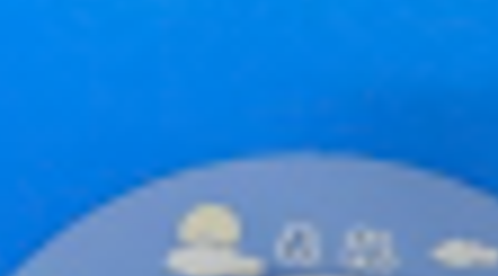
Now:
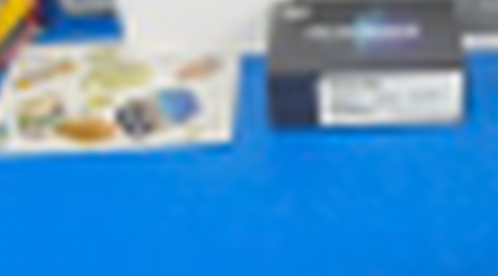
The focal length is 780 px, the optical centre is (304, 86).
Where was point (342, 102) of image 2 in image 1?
out of view
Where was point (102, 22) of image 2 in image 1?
out of view
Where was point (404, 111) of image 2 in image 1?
out of view
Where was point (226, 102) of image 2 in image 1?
out of view
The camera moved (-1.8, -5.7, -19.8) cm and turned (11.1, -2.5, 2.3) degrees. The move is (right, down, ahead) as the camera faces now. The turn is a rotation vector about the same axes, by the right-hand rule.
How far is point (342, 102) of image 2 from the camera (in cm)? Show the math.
In image 1: out of view, so can't triangulate
Depth ≈ 56.0 cm
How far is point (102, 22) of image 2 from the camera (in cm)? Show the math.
In image 1: out of view, so can't triangulate
Depth ≈ 71.3 cm
